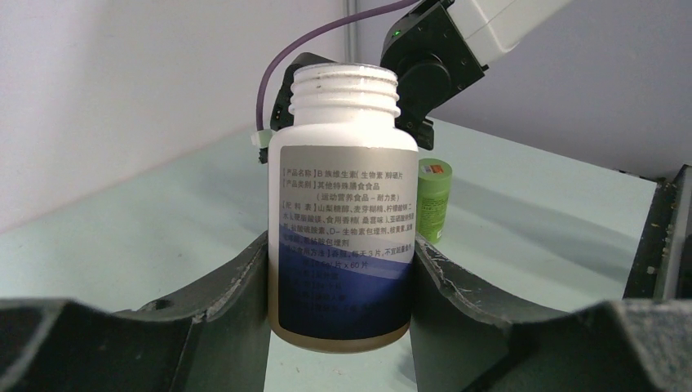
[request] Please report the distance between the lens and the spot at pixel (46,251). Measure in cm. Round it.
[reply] around 48cm
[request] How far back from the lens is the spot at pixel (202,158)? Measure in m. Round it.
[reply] around 0.67m
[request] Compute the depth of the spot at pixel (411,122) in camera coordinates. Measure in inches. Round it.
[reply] around 11in
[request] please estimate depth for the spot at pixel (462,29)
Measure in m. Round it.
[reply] around 0.23m
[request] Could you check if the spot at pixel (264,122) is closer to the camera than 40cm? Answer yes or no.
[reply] no
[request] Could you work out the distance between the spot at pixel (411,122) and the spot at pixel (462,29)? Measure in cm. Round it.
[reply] around 7cm
